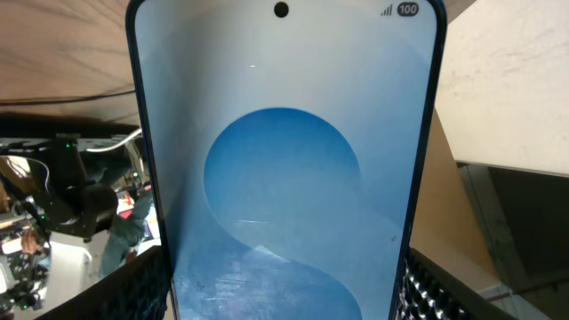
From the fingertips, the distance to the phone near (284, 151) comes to 40 millimetres.
